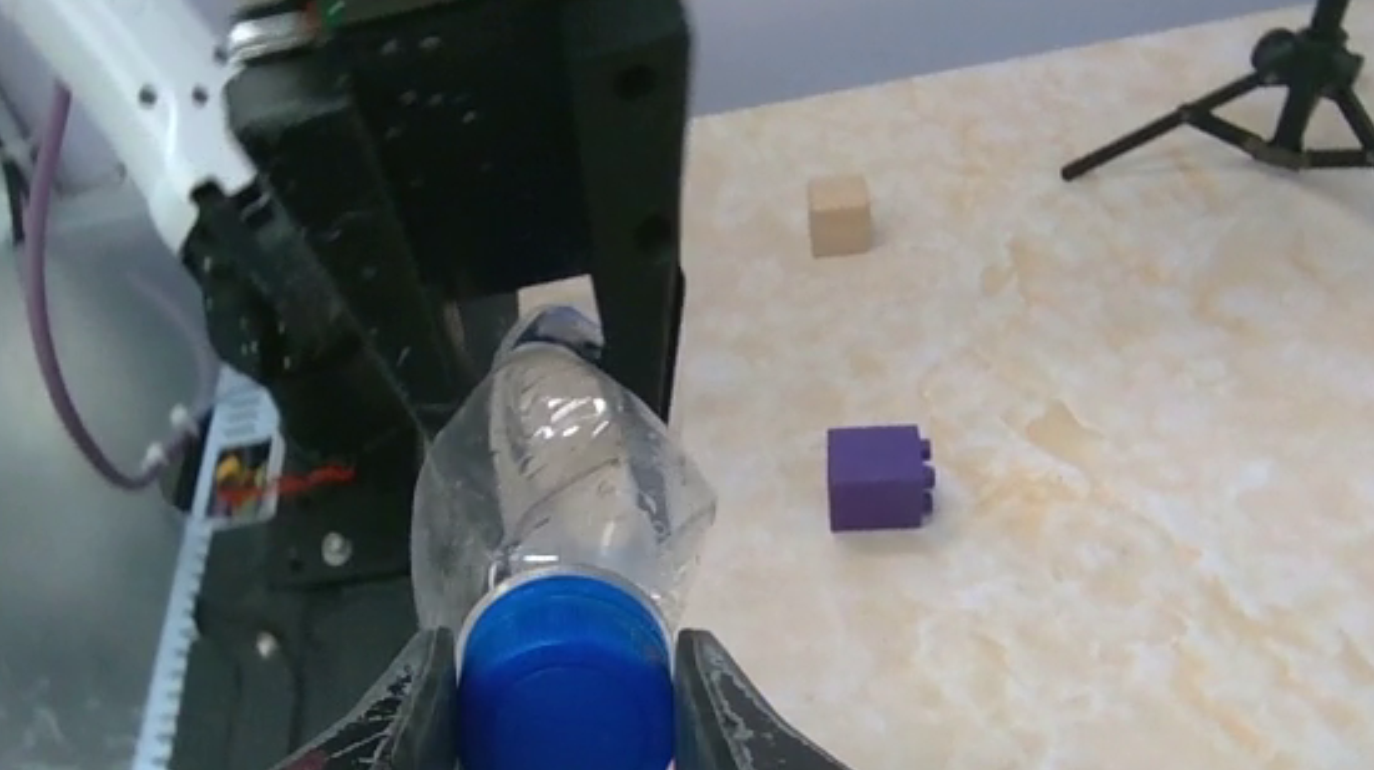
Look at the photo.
Prompt: What horizontal direction, left or right, takes the blue cap seen at (567,681) to the purple cube seen at (883,479) in this picture?
Response: Right.

Prompt: Given that the blue cap seen at (567,681) won't move, must the wooden cube seen at (839,195) go left or right to reach it?
Response: Left.

Prompt: Would a robot that picked up the blue cap seen at (567,681) and carried it to the purple cube seen at (883,479) need to move it farther from the camera or closer to the camera?
Response: Farther.

Prompt: Picture-wise, is the blue cap seen at (567,681) up or down from the wooden cube seen at (839,195)?
Response: Down.

